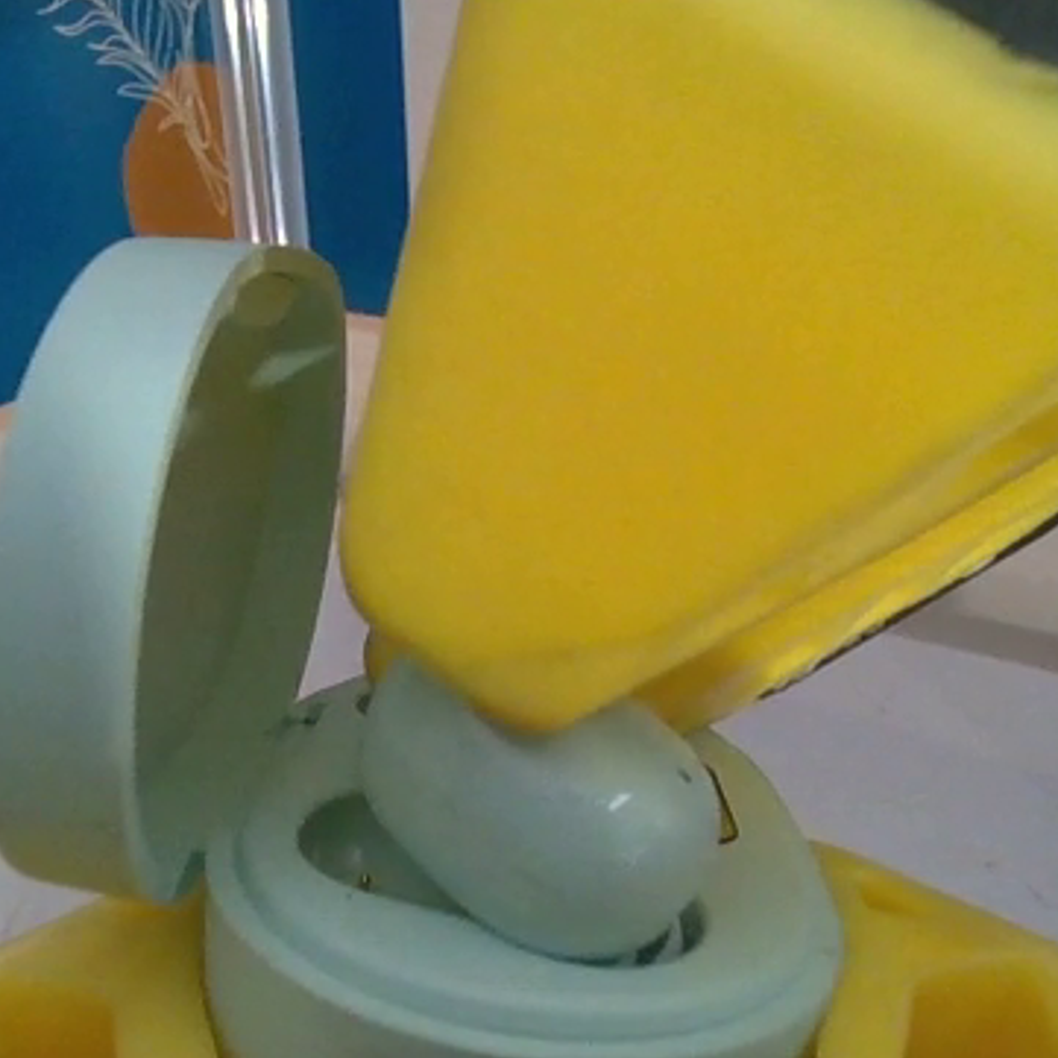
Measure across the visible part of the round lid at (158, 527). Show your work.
Real span ≈ 3.5 cm
Opposite edges: (87, 886), (215, 245)
Span in the image = sqrt((215 - 87)^2 + (886 - 245)^2) = 654 px
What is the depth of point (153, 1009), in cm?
6.4
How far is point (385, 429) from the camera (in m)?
0.06
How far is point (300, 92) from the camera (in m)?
0.86
